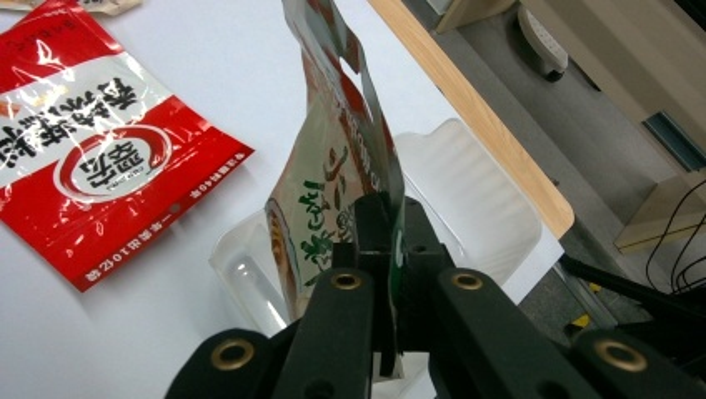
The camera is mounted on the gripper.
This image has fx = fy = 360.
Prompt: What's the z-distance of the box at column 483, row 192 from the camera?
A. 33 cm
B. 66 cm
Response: A. 33 cm

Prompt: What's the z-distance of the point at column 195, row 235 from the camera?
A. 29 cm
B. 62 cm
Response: A. 29 cm

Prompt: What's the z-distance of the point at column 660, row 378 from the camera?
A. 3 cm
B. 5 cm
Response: B. 5 cm

